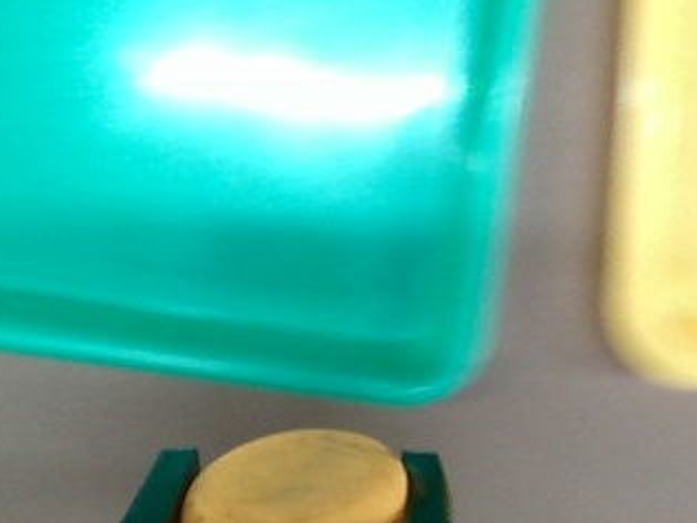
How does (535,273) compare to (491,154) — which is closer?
(491,154)

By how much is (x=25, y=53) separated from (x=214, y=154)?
8.7 cm

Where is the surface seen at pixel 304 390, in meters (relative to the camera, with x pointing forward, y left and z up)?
(0.343, 0.017, -0.050)

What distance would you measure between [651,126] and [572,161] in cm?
3.6

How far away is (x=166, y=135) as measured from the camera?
0.349 m

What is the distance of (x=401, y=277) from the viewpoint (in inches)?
14.12

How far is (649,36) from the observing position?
0.344 meters

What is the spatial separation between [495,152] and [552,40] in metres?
0.059

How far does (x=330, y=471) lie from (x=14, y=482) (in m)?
0.267

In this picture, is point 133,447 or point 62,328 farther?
point 133,447

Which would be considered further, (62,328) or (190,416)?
(190,416)

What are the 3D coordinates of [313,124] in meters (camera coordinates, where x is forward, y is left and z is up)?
(0.350, 0.014, 0.057)

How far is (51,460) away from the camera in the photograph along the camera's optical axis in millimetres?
365

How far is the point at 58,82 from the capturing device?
345 millimetres

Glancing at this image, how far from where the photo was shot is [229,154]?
35.1 cm

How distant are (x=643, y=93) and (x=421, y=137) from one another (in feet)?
0.311

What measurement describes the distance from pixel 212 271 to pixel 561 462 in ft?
0.560

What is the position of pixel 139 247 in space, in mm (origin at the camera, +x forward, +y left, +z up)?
(354, 86, 6)

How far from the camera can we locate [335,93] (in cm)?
34.9

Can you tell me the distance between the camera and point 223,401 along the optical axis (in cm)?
36.4

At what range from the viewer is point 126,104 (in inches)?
13.65
